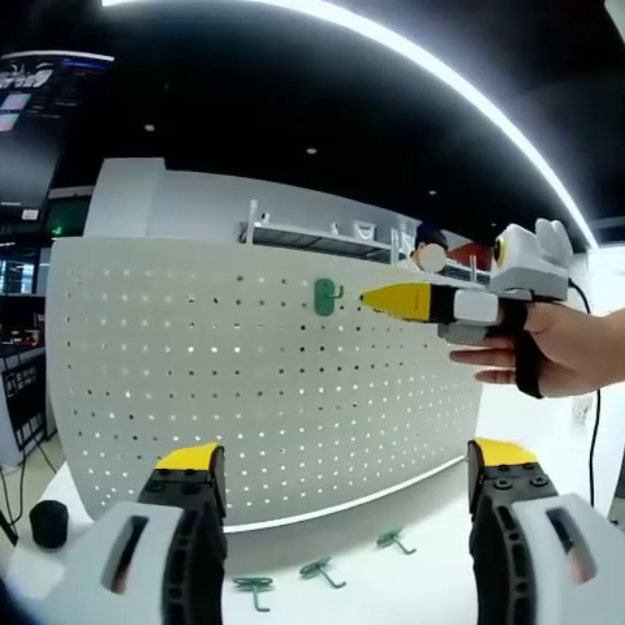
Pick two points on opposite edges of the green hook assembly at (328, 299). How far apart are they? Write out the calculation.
Actual size ≈ 4.5 cm
Edge pixels: (328, 279), (328, 315)
Size in the image = 315 - 279 = 36 px
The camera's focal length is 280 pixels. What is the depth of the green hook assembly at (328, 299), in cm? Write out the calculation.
Depth = focal length × actual size / size in the image = 280 × 4.5 / 36 = 35.0 cm
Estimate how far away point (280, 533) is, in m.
0.28
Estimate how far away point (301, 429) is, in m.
0.32
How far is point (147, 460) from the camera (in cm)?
22.5
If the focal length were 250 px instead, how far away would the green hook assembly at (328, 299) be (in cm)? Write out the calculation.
Depth = focal length × actual size / size in the image = 250 × 4.5 / 36 = 31.2 cm
